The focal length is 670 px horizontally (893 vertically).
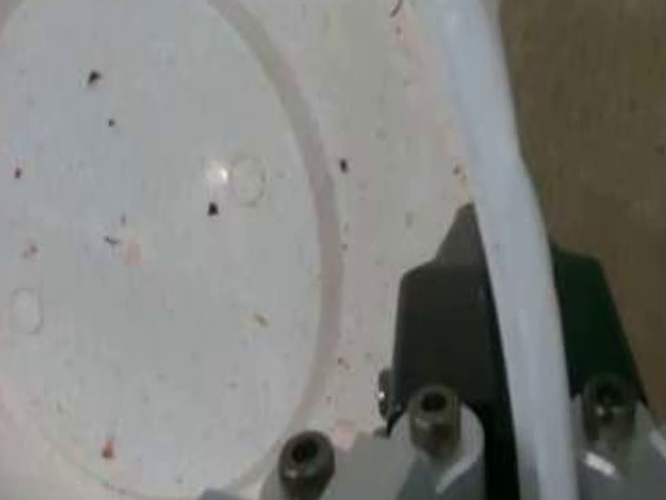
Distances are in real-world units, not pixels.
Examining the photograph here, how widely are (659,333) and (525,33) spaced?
0.977 ft

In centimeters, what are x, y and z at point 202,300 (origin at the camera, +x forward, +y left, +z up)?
(20.3, 3.7, -1.1)

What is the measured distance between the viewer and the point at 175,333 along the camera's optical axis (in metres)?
0.208

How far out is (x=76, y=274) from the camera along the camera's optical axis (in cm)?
21.8

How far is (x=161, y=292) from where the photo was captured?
208 mm

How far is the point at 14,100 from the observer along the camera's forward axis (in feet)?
0.712

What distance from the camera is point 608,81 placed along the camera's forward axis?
27.53 inches

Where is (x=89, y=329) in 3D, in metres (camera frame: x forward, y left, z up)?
(0.219, 0.073, -0.018)

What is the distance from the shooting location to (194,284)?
0.203m

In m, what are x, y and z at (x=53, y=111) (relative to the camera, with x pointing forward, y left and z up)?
(0.212, 0.082, 0.032)

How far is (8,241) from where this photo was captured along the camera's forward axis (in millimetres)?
225

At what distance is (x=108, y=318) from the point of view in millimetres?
216

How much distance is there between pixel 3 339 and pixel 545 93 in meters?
0.636

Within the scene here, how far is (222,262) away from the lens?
198mm
